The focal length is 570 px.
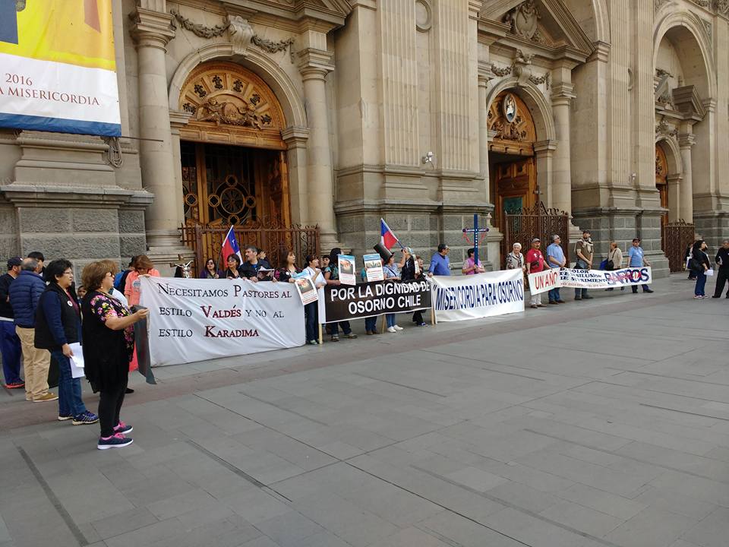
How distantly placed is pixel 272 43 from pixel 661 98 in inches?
841

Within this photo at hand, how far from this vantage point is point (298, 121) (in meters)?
14.3

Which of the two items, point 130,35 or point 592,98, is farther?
point 592,98

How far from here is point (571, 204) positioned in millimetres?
22156

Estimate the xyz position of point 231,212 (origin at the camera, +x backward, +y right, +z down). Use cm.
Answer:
(-1515, -357, -164)

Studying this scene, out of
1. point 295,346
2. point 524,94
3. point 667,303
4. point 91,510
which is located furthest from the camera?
point 524,94

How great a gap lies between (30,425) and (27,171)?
532 centimetres

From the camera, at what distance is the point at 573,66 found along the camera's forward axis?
21.3 meters

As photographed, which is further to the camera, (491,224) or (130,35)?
(491,224)

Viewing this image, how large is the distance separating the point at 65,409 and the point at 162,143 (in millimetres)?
7136

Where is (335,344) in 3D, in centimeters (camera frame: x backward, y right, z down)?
(-1019, -53, 128)

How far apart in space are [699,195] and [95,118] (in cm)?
2918

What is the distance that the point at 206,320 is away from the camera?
9070mm

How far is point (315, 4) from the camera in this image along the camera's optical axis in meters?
13.8

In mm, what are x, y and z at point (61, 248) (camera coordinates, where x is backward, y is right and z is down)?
(-9688, -5201, -423)

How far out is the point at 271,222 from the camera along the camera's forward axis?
14.8 m

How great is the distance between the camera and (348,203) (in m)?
14.5

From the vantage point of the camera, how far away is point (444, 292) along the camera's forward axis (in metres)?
12.4

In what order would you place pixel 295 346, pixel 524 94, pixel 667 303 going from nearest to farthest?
pixel 295 346 < pixel 667 303 < pixel 524 94

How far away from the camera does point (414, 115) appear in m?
15.1

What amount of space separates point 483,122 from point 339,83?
212 inches

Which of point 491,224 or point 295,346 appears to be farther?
point 491,224

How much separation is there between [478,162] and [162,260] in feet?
31.1
